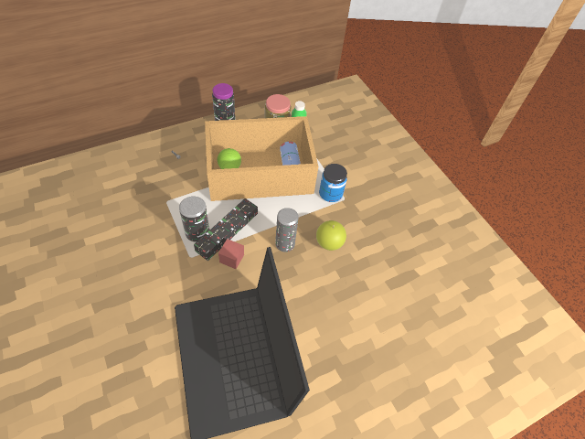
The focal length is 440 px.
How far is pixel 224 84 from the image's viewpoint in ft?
4.431

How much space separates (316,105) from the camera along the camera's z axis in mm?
1534

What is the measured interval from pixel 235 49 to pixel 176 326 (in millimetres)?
931

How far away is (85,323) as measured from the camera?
3.418 feet

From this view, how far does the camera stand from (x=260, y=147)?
1385 millimetres

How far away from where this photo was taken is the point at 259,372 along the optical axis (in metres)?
0.990

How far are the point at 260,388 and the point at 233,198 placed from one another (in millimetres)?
534

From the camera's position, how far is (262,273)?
102.8 cm

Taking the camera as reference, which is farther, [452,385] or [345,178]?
[345,178]

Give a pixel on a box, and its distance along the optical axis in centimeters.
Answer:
(226, 229), 117.4 centimeters

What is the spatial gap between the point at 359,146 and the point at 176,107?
65.2cm

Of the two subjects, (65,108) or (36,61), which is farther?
(65,108)

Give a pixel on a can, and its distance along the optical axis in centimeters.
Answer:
[286, 230], 109.8 centimeters

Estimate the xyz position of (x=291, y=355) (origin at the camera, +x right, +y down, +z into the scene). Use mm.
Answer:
(-3, 264, 863)

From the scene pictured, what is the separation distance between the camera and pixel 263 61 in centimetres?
157.4

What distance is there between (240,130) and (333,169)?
305 millimetres

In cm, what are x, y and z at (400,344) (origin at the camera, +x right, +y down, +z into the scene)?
(25.9, 29.9, 106.2)

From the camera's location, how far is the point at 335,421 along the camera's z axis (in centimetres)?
95.5

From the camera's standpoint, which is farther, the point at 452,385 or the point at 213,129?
the point at 213,129

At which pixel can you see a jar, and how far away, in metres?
(333,182), 1.219 metres
